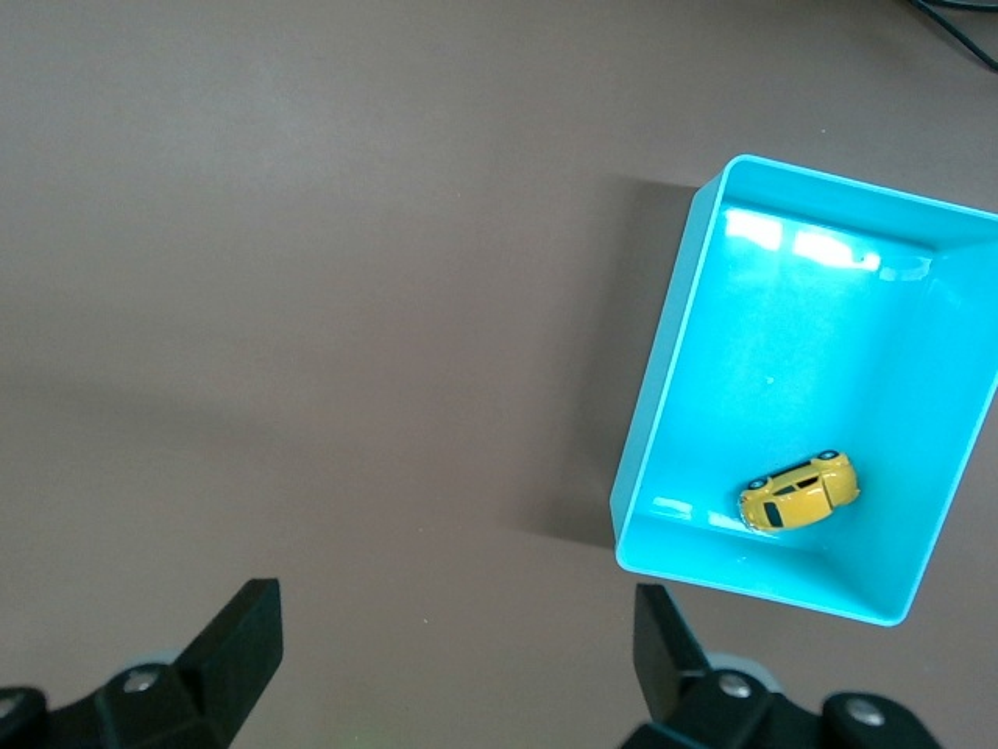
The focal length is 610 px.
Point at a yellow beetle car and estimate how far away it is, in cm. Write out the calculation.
Position in the image: (796, 498)
Edges: (743, 518), (853, 472)
Size in pixels = sqrt((853 - 743)**2 + (518 - 472)**2) = 119 px
Real size ~ 10.5 cm
Distance from the camera = focal length * real size / size in pixels = 610 * 10.5 / 119 = 53.8 cm
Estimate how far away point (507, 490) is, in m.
0.570
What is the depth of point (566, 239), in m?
0.526
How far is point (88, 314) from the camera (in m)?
0.545
